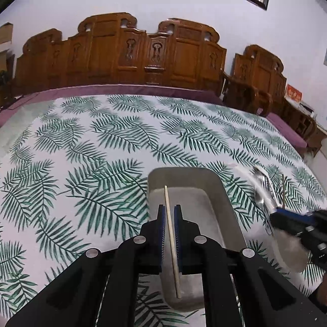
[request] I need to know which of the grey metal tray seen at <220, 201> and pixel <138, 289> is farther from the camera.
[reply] The more distant is the grey metal tray seen at <220, 201>.
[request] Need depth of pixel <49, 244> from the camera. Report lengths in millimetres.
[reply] Maybe 169mm.
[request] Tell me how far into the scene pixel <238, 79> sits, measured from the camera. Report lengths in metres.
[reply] It's roughly 1.170m from the lens.
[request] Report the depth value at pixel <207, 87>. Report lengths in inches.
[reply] 46.9in or so.
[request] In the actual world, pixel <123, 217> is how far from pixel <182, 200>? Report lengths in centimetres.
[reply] Around 10.7cm.
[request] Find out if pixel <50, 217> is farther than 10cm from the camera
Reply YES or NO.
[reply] YES
